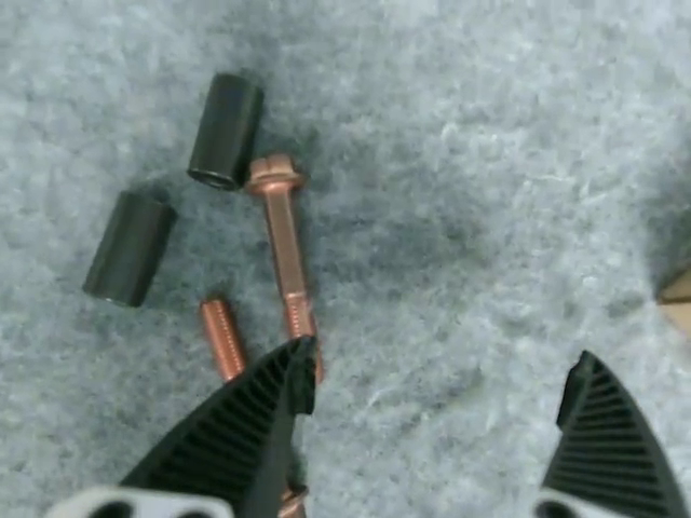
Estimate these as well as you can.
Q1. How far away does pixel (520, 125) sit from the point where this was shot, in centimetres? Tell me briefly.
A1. In camera coordinates, pixel (520, 125) has a depth of 17.2 centimetres.

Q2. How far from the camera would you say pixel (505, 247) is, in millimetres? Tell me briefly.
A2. Pixel (505, 247) has a depth from the camera of 165 millimetres.

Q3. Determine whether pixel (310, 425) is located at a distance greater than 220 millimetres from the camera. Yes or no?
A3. No

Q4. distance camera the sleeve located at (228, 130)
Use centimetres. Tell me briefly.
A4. The z-distance from the camera to the sleeve located at (228, 130) is 15.6 centimetres.

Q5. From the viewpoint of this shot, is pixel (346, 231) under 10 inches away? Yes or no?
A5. Yes

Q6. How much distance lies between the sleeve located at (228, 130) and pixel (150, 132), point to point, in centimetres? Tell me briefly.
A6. The vector from the sleeve located at (228, 130) to pixel (150, 132) has a length of 3.1 centimetres.

